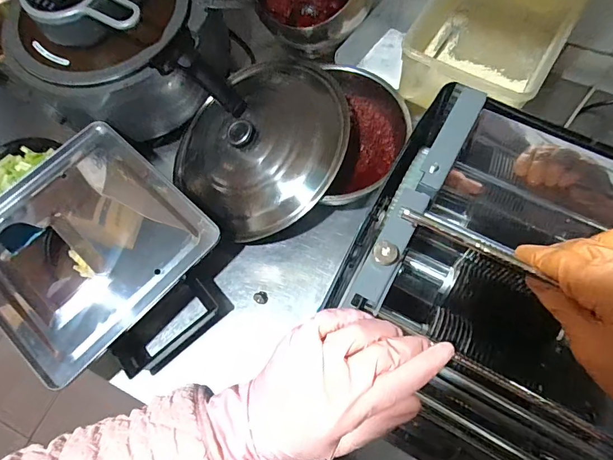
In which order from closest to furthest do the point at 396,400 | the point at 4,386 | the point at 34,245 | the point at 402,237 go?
1. the point at 396,400
2. the point at 402,237
3. the point at 34,245
4. the point at 4,386

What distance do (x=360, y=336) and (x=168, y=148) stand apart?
0.581 metres

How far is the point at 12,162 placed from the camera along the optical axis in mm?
638

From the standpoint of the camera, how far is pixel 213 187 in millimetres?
690

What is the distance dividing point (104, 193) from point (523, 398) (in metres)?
0.622

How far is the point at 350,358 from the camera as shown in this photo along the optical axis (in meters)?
0.282

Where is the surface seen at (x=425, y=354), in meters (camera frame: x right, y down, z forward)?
(0.085, 0.088, 0.293)

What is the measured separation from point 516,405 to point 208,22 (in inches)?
26.01

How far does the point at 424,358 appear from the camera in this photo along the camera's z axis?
0.292 metres

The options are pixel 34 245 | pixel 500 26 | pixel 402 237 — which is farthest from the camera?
pixel 500 26

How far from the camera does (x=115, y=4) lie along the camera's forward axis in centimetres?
56.8

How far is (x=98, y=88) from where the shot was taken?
0.574m

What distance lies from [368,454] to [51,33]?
81.2 cm

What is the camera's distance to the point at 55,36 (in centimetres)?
58.6

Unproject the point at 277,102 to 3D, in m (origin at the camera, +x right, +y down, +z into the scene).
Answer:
(-0.048, -0.206, 0.670)

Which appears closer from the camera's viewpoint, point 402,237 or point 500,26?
point 402,237

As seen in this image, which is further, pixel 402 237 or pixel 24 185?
pixel 24 185

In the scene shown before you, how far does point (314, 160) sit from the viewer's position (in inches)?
24.14

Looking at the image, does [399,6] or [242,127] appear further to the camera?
[399,6]

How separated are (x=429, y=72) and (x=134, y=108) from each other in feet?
1.454

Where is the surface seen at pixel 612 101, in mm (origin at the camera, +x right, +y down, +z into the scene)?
(534, -224, 723)

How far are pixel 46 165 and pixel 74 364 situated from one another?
0.295 meters

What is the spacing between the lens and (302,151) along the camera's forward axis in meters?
0.616
